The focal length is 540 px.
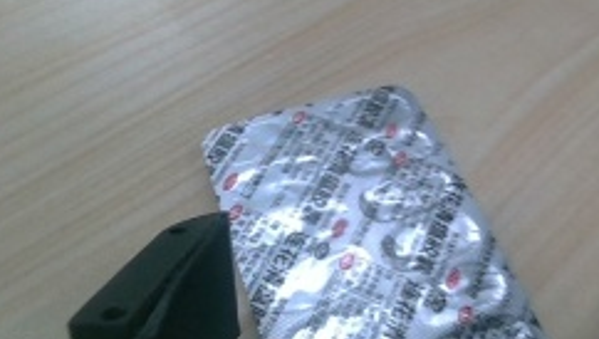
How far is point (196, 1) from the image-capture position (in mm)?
175

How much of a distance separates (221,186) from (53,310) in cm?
4.5

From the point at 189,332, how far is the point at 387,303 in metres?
0.050

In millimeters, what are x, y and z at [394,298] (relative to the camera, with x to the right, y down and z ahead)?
(21, 28, 114)

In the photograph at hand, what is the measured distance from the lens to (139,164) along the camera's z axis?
0.143 metres

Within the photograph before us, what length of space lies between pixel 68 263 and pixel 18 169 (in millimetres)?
30

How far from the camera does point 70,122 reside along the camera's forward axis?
5.93 inches

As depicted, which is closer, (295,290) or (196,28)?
(295,290)

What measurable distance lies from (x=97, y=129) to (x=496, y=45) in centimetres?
11.9

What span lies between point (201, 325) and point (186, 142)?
0.073 metres

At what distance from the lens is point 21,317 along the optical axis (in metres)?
0.123

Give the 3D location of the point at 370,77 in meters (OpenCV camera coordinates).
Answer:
(0.021, -0.027, 0.159)

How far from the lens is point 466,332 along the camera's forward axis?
0.357 ft

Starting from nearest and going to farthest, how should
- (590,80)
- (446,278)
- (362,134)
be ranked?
(446,278), (362,134), (590,80)

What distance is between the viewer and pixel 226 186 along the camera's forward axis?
0.131 meters

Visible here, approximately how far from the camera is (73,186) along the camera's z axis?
14.0 centimetres

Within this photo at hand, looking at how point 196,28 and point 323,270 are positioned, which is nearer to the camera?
point 323,270

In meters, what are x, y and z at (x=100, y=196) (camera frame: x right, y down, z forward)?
(-0.048, 0.007, 0.138)

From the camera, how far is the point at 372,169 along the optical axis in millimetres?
130

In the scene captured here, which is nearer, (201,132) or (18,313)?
(18,313)

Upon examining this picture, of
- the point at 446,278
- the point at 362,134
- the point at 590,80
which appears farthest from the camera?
the point at 590,80

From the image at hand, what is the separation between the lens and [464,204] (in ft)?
0.401
